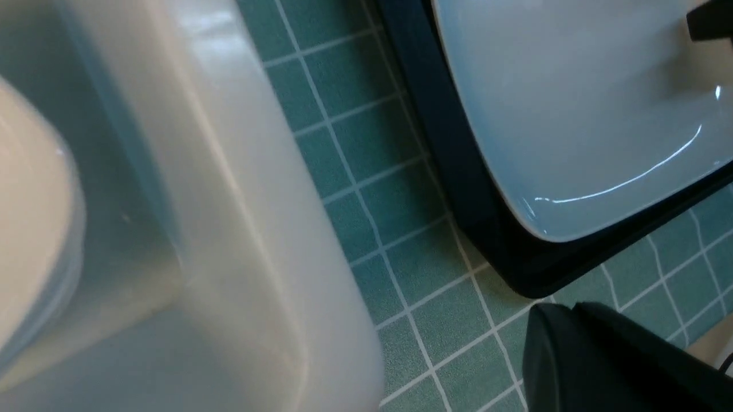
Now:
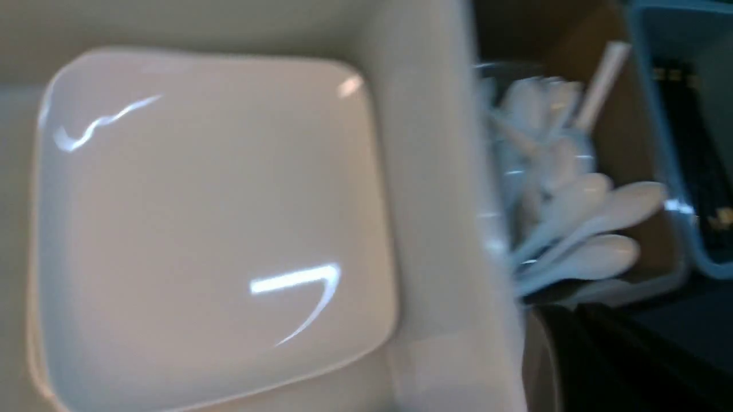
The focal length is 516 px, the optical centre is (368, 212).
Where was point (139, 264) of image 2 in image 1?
out of view
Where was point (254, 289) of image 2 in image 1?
out of view
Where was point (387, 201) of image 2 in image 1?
out of view
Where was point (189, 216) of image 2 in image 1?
out of view
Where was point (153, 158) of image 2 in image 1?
out of view
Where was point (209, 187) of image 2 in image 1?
out of view
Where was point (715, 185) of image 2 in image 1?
out of view
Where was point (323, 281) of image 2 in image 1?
out of view
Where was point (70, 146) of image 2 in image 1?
out of view
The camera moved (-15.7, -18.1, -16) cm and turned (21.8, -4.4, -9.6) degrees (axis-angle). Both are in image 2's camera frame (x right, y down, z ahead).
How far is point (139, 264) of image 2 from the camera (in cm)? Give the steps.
Same point in image 1: out of view, so can't triangulate
Depth ≈ 34.1 cm
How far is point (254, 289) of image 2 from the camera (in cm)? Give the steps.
Same point in image 1: out of view, so can't triangulate
Depth ≈ 36.6 cm
